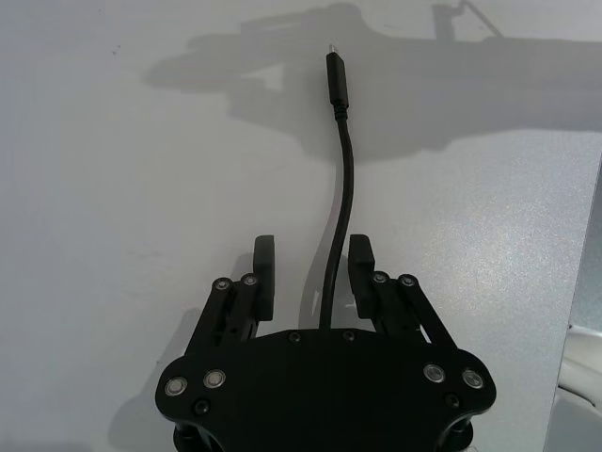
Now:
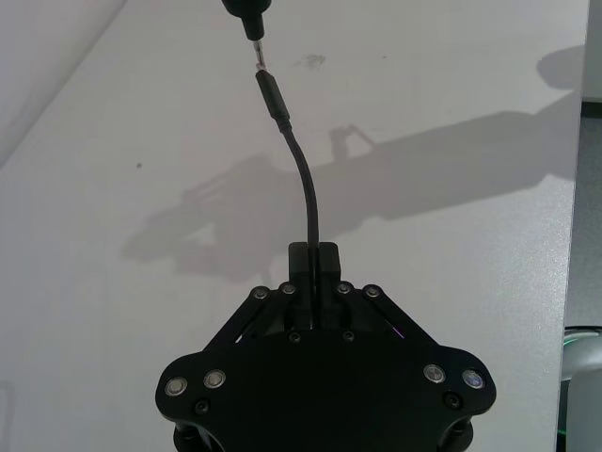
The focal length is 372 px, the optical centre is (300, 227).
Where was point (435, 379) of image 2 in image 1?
on the gripper
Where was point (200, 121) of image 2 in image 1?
out of view
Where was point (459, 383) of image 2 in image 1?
on the gripper
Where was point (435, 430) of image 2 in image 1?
on the gripper
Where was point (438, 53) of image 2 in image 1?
out of view
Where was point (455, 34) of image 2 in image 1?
out of view
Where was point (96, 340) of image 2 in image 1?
out of view
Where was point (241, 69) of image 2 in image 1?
out of view
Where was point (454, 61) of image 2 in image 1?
out of view
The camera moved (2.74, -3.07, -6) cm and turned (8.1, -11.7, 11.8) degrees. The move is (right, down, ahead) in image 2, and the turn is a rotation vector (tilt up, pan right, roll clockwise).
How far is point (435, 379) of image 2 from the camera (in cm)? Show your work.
Match in image 1: it moves with the camera, so can't triangulate
Depth by eye ≈ 9.9 cm
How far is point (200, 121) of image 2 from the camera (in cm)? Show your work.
Match in image 1: out of view, so can't triangulate
Depth by eye ≈ 34.5 cm
